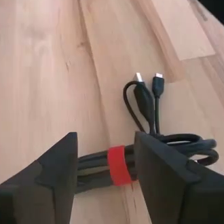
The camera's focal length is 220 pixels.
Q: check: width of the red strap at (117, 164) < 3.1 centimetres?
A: yes
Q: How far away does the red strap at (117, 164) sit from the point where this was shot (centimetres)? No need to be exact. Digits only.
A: 16
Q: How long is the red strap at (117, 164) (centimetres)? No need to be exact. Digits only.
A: 3
